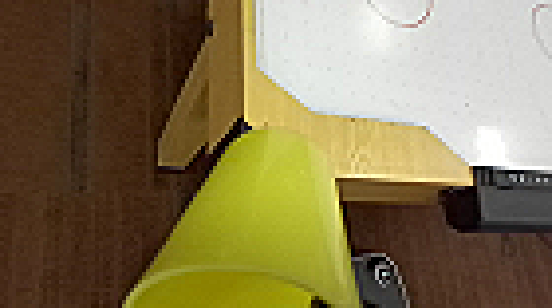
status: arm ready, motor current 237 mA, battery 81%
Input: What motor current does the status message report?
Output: 237 mA
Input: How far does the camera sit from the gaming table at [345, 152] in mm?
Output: Approx. 343 millimetres.
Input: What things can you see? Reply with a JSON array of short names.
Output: ["air hockey table", "yellow-green tapered object", "black box on the table's edge", "dark object with a round emblem", "dark brown floor"]
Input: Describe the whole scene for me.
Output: The view looks down at the corner of a game table with a white, dotted surface and a light wooden frame, standing on a dark brown floor. A yellow-green tapered object fills much of the lower part of the view. A black box is attached to the table's edge, and a dark object with a round emblem is partly visible near the bottom.
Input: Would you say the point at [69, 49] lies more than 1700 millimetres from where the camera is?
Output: No.
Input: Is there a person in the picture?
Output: No, nobody is visible.
